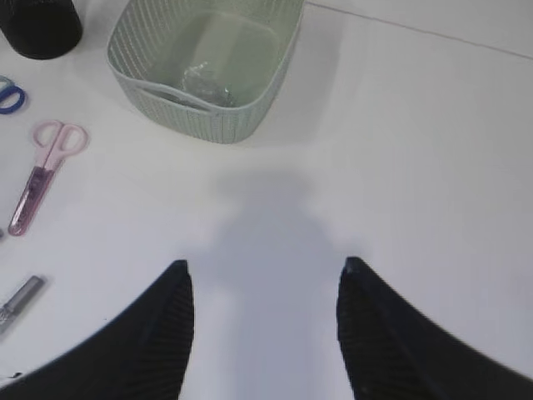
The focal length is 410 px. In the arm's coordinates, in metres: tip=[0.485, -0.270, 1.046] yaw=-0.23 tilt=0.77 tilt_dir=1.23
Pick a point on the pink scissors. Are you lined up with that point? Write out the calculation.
Pink scissors: pixel (52, 152)
Where the gripper would land if lowered vertically: (229, 310)
Gap right in the picture ≈ -0.176 m
Gap up in the picture ≈ 0.153 m
Picture right, in the arm's axes = (cos(yaw), sin(yaw)) = (cos(-0.23), sin(-0.23)) = (0.974, -0.228)
Picture up, in the arm's axes = (-sin(yaw), cos(yaw)) = (0.228, 0.974)
Move = gap right · picture right + gap up · picture up = -0.176 · (0.974, -0.228) + 0.153 · (0.228, 0.974) = (-0.137, 0.189) m
Goal = tip + move = (0.485, -0.270) + (-0.137, 0.189) = (0.348, -0.081) m
Length of the move = √((-0.137)² + 0.189²) = 0.233 m
Lined up (within 0.02 m)? 0.233 ≥ 0.02, so no
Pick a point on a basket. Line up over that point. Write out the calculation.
Basket: pixel (201, 64)
Where the gripper would land if lowered vertically: (229, 310)
Gap right in the picture ≈ -0.036 m
Gap up in the picture ≈ 0.272 m
Picture right, in the arm's axes = (cos(yaw), sin(yaw)) = (cos(-0.23), sin(-0.23)) = (0.974, -0.228)
Picture up, in the arm's axes = (-sin(yaw), cos(yaw)) = (0.228, 0.974)
Move = gap right · picture right + gap up · picture up = -0.036 · (0.974, -0.228) + 0.272 · (0.228, 0.974) = (0.027, 0.273) m
Goal = tip + move = (0.485, -0.270) + (0.027, 0.273) = (0.512, 0.003) m
Length of the move = √(0.027² + 0.273²) = 0.274 m
Lined up to begin with (within 0.02 m)? 0.274 ≥ 0.02, so no
